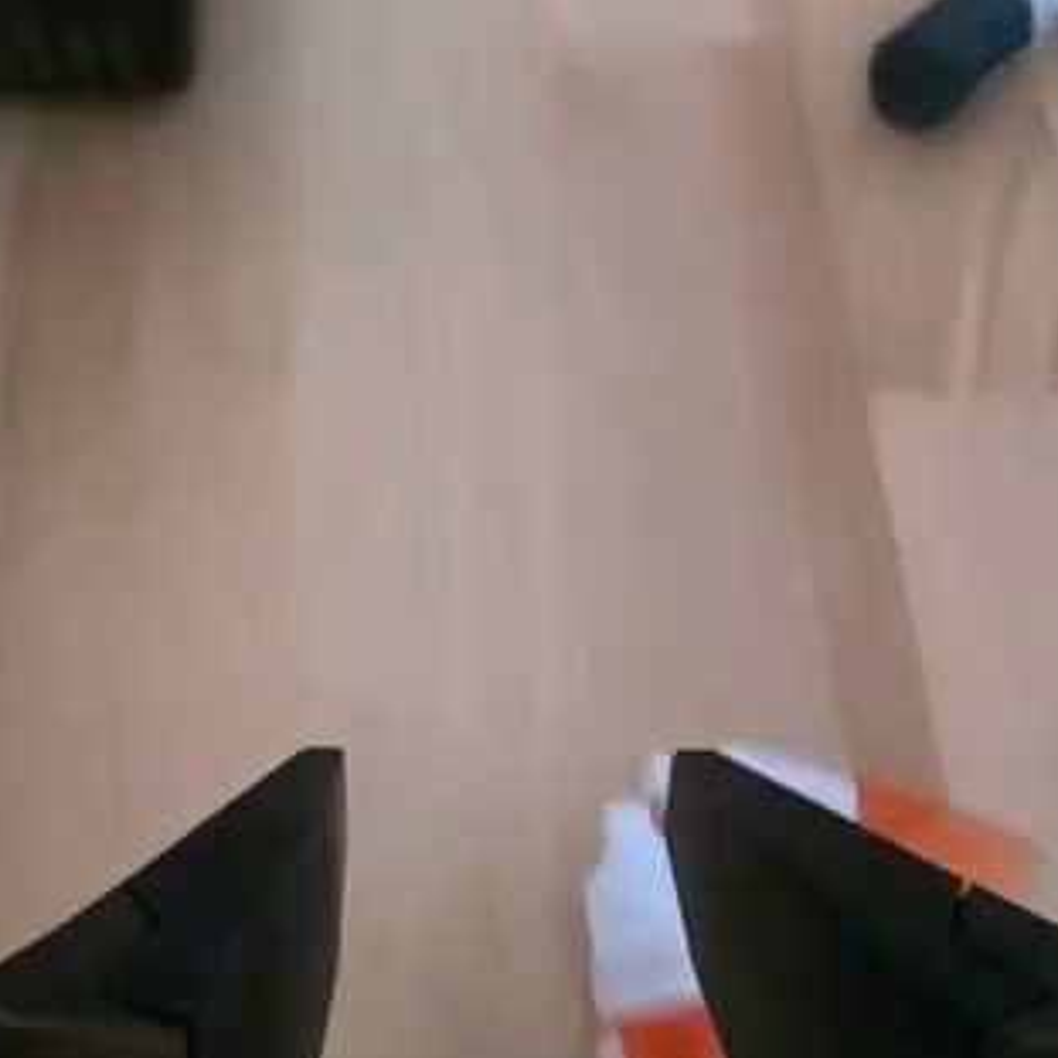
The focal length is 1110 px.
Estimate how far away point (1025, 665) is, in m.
0.17
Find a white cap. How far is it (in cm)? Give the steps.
Location: (634, 923)
Edges: (606, 813), (651, 1012)
Size in the image = √((651 - 606)² + (1012 - 813)²) = 204 px
Physical size ≈ 2.7 cm
Depth = focal length × physical size / size in the image = 1110 × 2.7 / 204 = 14.7 cm
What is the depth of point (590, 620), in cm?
16.5
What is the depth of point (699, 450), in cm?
17.7
